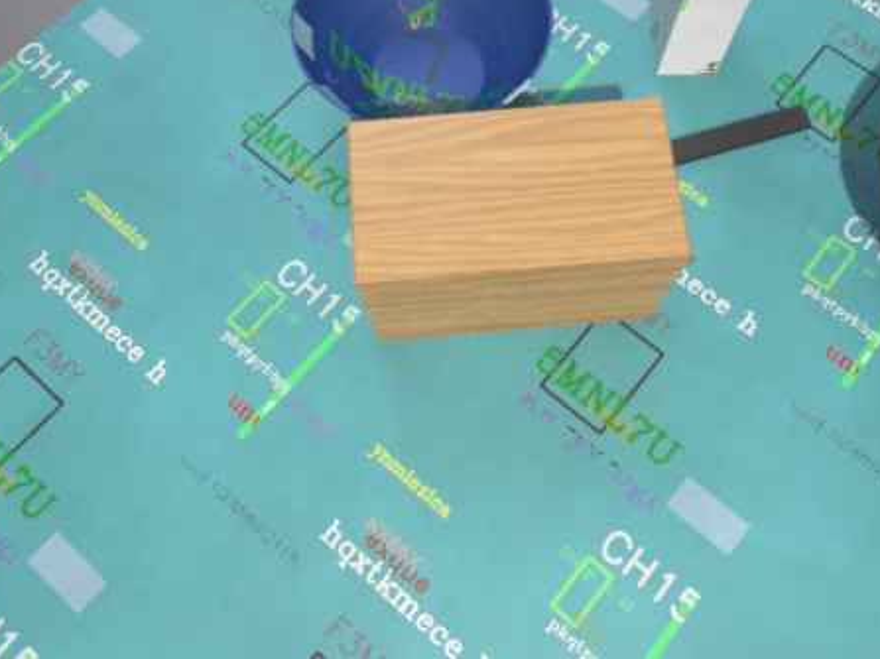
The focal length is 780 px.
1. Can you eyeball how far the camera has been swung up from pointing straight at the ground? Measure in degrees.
17
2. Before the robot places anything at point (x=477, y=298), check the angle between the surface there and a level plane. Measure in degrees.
90
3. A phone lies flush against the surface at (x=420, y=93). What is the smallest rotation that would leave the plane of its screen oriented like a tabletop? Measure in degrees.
0
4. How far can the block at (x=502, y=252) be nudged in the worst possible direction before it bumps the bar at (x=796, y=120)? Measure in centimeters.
2
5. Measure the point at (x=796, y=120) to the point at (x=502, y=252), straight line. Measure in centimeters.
17
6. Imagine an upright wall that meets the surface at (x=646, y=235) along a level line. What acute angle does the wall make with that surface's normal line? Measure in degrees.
0
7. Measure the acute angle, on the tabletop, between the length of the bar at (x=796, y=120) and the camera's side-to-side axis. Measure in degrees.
16
